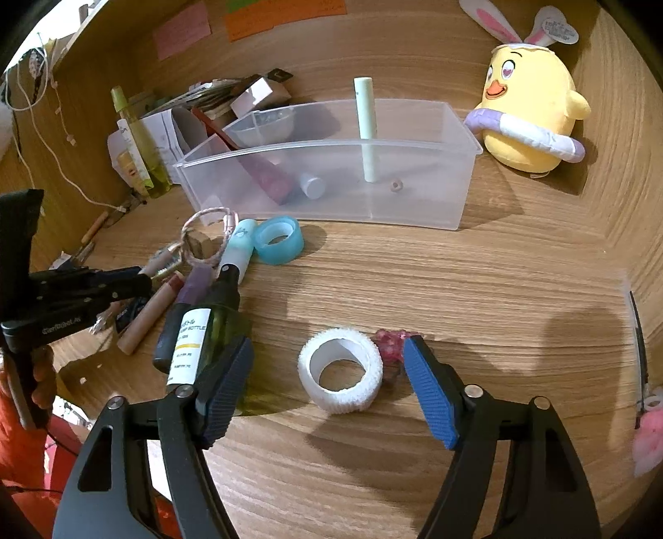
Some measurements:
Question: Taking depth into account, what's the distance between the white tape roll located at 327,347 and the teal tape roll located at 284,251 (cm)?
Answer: 9.1

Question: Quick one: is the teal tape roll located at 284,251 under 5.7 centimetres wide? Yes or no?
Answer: Yes.

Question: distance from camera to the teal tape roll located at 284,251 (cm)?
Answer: 18.8

